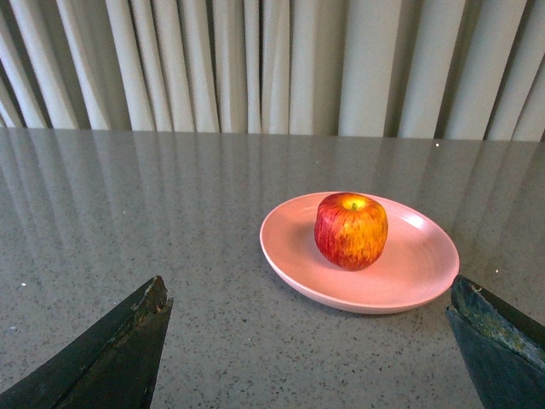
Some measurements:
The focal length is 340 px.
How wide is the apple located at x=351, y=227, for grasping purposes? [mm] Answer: 65 mm
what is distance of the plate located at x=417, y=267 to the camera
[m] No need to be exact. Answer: 0.33 m
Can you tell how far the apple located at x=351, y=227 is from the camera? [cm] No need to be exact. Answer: 30 cm
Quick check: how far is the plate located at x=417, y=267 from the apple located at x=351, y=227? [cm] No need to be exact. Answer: 9 cm
